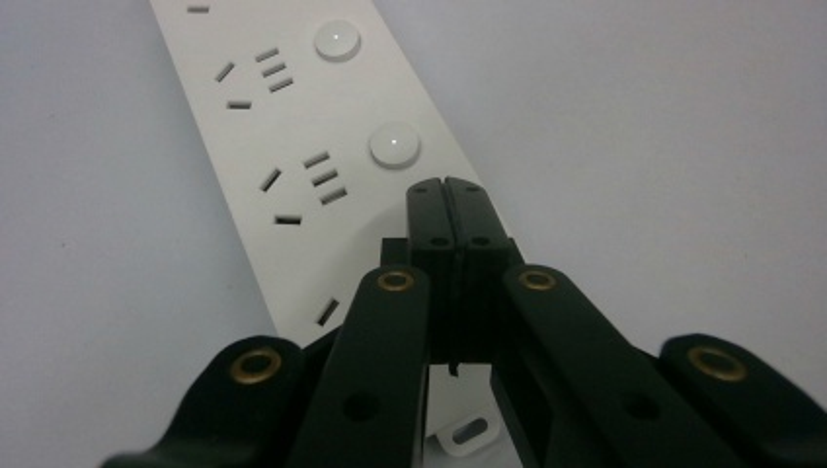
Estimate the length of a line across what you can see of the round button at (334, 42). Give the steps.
True size ≈ 1.4 cm
Endpoints: (319, 50), (358, 31)
Apparent size = sqrt((358 - 319)^2 + (50 - 31)^2) = 43 px
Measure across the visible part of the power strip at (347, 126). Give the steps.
True size ≈ 6.8 cm
Endpoints: (219, 176), (428, 95)
Apparent size = sqrt((428 - 219)^2 + (176 - 95)^2) = 224 px
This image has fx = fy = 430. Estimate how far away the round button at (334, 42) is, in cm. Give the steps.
Distance from the camera = focal length * true size / apparent size = 430 * 1.4 / 43 = 14.0 cm
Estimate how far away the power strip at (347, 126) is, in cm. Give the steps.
Distance from the camera = focal length * true size / apparent size = 430 * 6.8 / 224 = 13.1 cm
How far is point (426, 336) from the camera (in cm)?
6.5
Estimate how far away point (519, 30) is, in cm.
17.3
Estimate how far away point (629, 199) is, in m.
0.149
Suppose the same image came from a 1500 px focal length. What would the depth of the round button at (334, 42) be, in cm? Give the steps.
Distance from the camera = focal length * true size / apparent size = 1500 * 1.4 / 43 = 48.8 cm
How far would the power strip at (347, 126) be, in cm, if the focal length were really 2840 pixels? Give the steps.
Distance from the camera = focal length * true size / apparent size = 2840 * 6.8 / 224 = 86.2 cm
